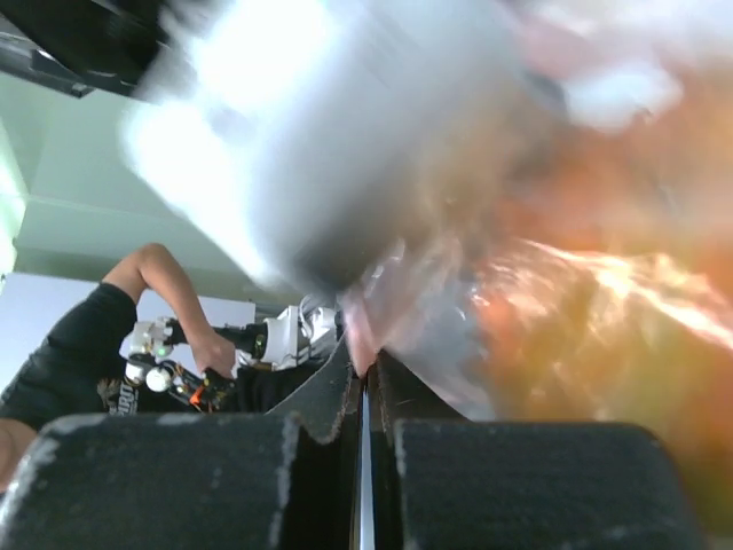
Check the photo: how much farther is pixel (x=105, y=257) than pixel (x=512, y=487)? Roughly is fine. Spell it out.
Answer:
one hundred eighty-seven centimetres
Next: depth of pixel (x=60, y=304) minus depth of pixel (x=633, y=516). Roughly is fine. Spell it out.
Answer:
one hundred eighty-three centimetres
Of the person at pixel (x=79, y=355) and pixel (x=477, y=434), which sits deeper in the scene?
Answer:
the person at pixel (x=79, y=355)
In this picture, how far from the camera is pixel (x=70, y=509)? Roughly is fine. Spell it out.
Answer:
three centimetres
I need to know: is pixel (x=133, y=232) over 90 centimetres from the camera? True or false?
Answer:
true
